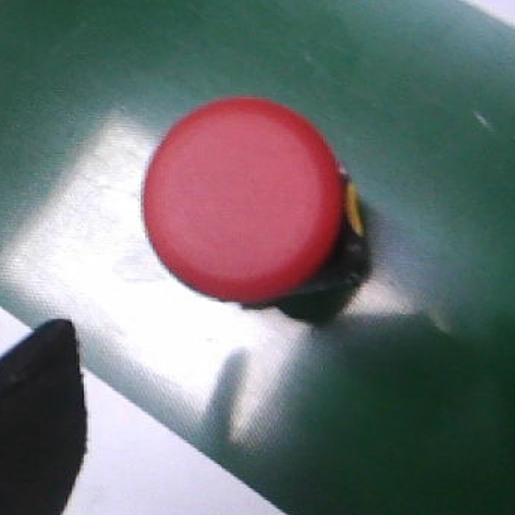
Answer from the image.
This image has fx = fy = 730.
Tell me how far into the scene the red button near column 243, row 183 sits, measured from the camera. 0.12 metres
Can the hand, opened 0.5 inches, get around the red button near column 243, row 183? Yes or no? no
